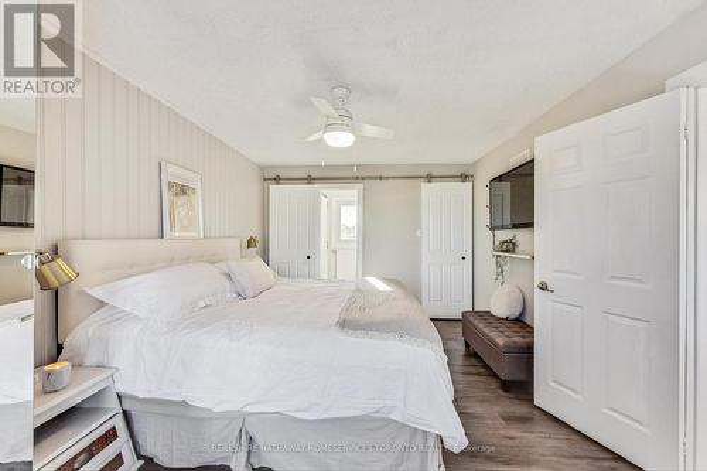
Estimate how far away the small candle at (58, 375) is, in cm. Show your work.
Edge pixels: (56, 361), (56, 391)
Physical span ≈ 14.0 cm
Span in the image = 391 - 361 = 30 px
Focal length ≈ 300 px
Distance from the camera = focal length · physical span / span in the image = 300 · 14.0 / 30 = 140.0 cm
